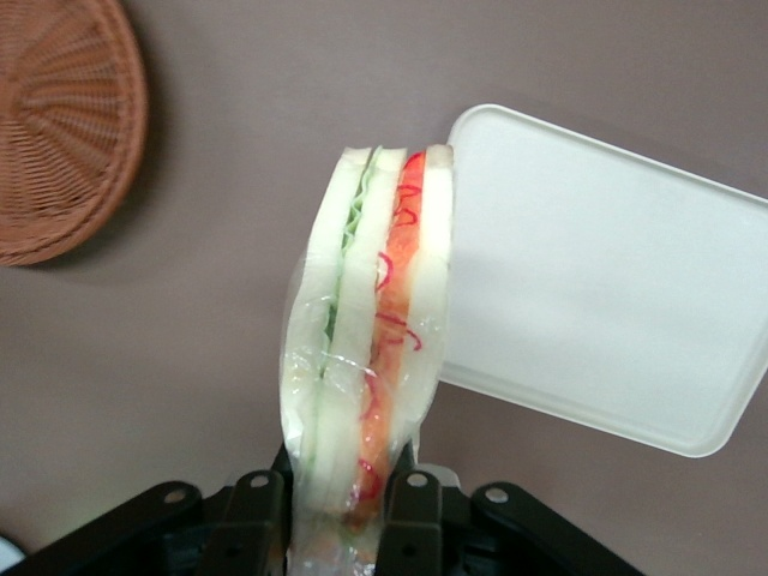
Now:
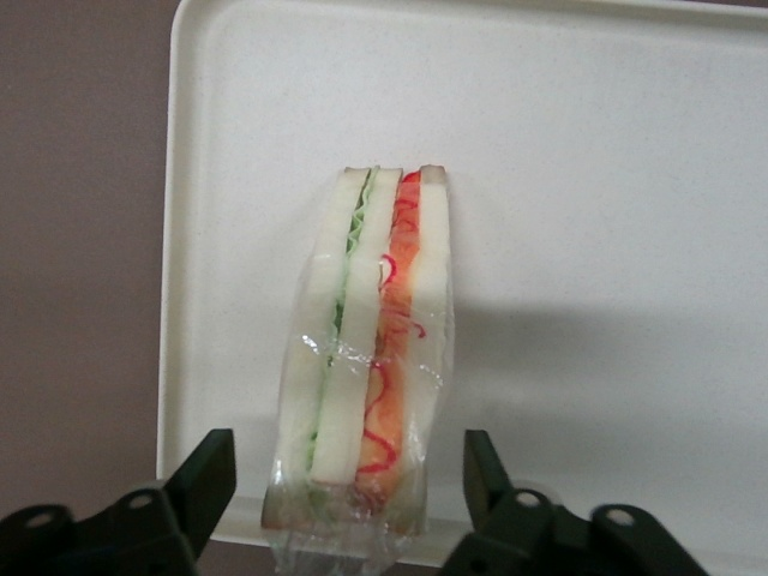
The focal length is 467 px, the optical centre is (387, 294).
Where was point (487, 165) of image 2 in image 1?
[578, 218]
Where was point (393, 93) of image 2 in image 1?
[543, 175]
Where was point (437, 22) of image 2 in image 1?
[572, 147]
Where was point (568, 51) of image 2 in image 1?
[627, 174]
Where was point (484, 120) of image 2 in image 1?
[581, 197]
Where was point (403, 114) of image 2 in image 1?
[546, 186]
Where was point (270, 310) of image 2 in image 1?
[458, 263]
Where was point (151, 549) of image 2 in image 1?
on the gripper
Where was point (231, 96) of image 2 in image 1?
[467, 158]
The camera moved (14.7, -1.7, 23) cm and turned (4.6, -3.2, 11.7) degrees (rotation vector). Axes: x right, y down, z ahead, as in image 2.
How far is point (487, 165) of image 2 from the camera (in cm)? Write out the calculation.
Match in image 1: (578, 218)
Lens distortion: small
Without the rotation = (578, 218) rotated by (-4.6, 3.2, -11.7) degrees = (590, 214)
Parallax in x = 590 − 487 = 103 px
Pixels from centre = 590 − 387 = 203 px
Depth = (focal length × move right − pixels from centre × move ahead) ÷ parallax = (467 × 14.7 − 203 × 23) ÷ 103 = (6864.9 − 4669) ÷ 103 = 2195.9 ÷ 103 = 21.3 cm
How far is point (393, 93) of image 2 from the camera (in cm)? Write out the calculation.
Match in image 1: (543, 175)
Lens distortion: small
Without the rotation = (543, 175) rotated by (-4.6, 3.2, -11.7) degrees = (545, 181)
Parallax in x = 545 − 393 = 152 px
Pixels from centre = 545 − 387 = 158 px
Depth = (focal length × move right − pixels from centre × move ahead) ÷ parallax = (467 × 14.7 − 158 × 23) ÷ 152 = (6864.9 − 3634) ÷ 152 = 3230.9 ÷ 152 = 21.3 cm
